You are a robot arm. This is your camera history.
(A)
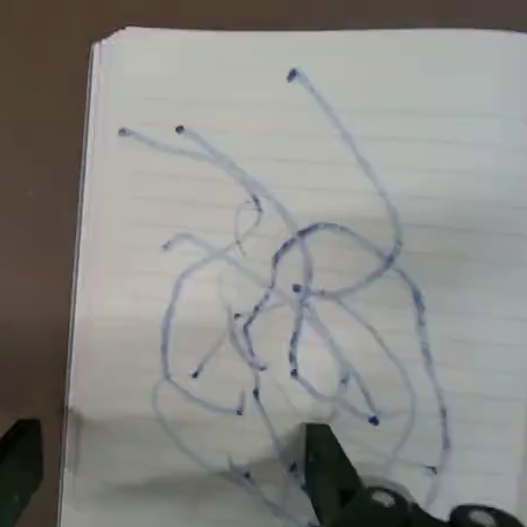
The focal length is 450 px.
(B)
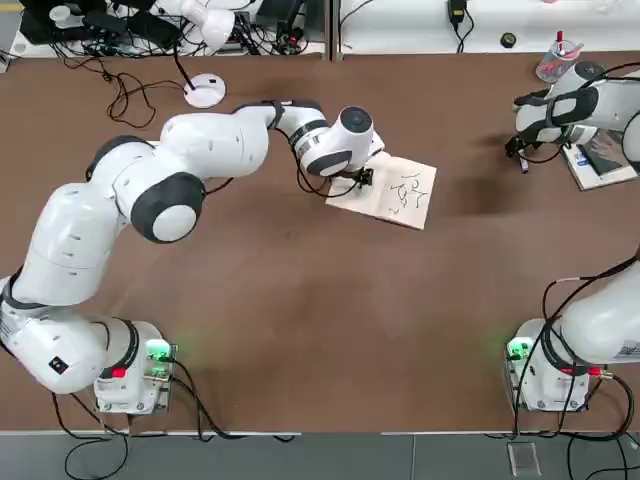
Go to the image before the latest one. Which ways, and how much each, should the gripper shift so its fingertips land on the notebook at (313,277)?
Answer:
right: 4.3 cm; up: 5.4 cm; back: 1.0 cm
